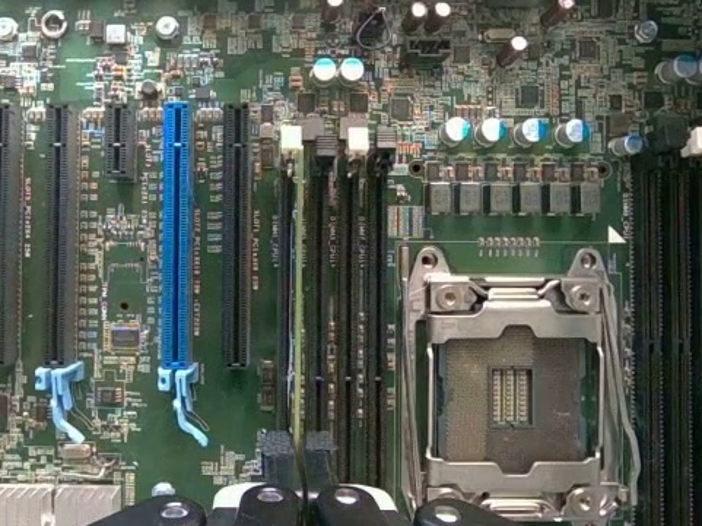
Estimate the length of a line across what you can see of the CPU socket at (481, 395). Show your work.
Real size ~ 7.8 cm
Endpoints: (400, 394), (625, 397)
Apparent size = sqrt((625 - 400)**2 + (397 - 394)**2) = 225 px
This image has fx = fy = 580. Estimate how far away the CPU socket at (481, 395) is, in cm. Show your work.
Distance from the camera = focal length * real size / apparent size = 580 * 7.8 / 225 = 20.1 cm
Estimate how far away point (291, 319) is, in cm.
20.0
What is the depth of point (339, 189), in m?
0.200
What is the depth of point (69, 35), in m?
0.206
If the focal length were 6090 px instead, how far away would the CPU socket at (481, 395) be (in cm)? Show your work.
Distance from the camera = focal length * real size / apparent size = 6090 * 7.8 / 225 = 211.1 cm
